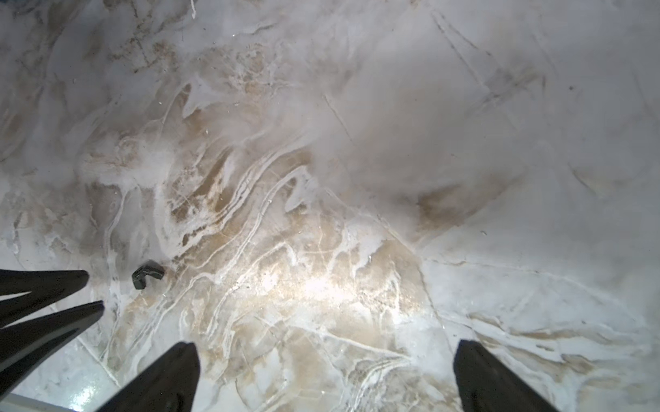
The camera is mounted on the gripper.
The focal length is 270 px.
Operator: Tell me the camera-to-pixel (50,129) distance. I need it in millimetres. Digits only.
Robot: 207
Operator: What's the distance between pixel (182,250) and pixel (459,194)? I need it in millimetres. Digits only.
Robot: 188
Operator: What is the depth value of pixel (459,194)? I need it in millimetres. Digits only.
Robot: 154
